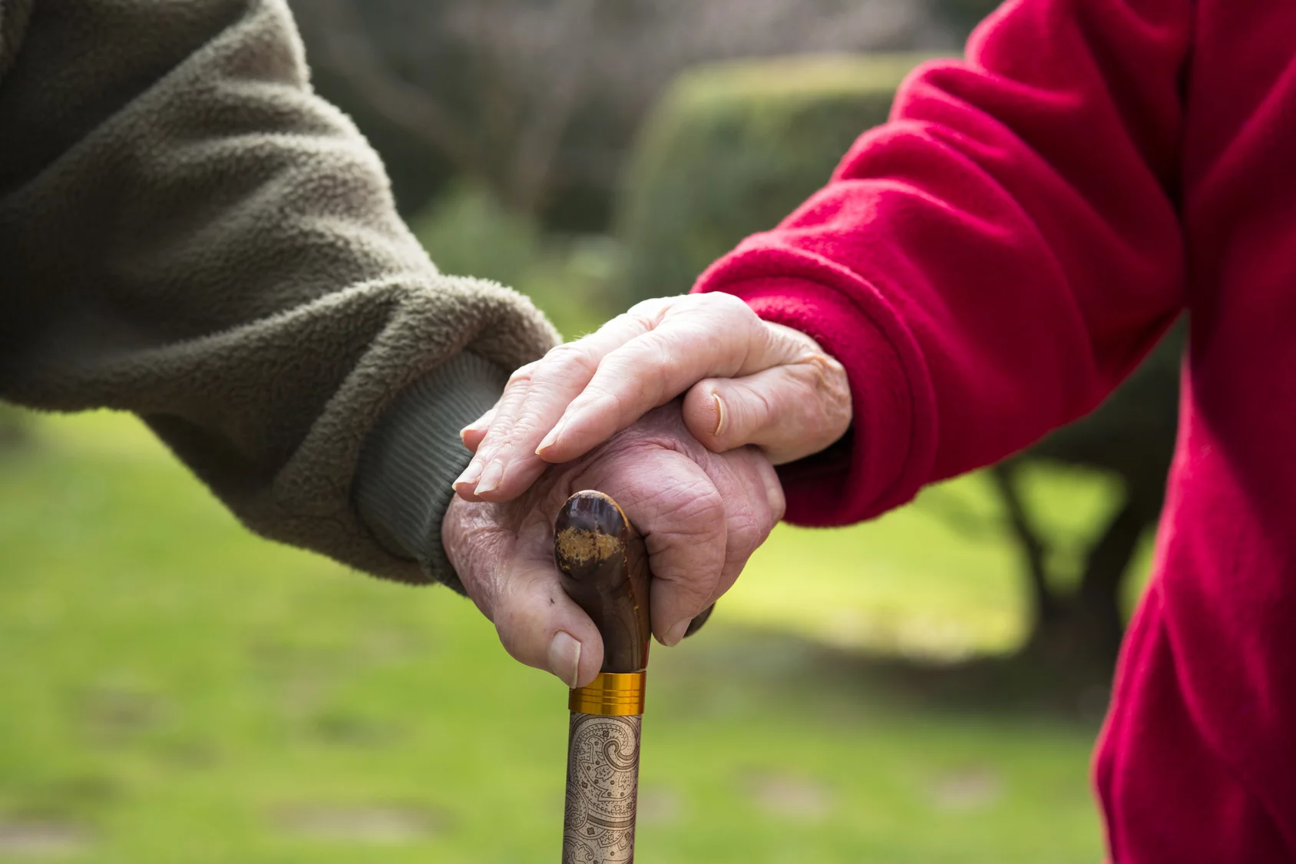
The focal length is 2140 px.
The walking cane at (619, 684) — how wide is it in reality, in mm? 25
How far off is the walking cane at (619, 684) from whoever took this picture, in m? 0.732
